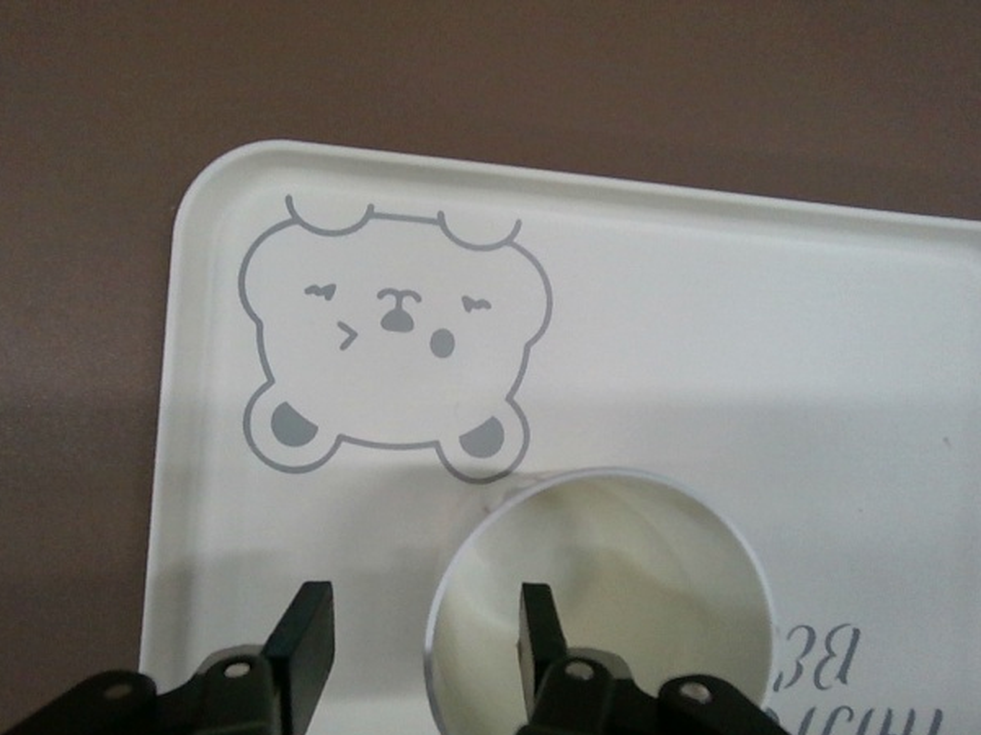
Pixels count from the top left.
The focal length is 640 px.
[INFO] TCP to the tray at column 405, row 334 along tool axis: 5.5 cm
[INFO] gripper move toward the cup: Right: 7.1 cm, up: 0.1 cm, forward: 3.2 cm
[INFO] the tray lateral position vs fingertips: Left: 0.9 cm
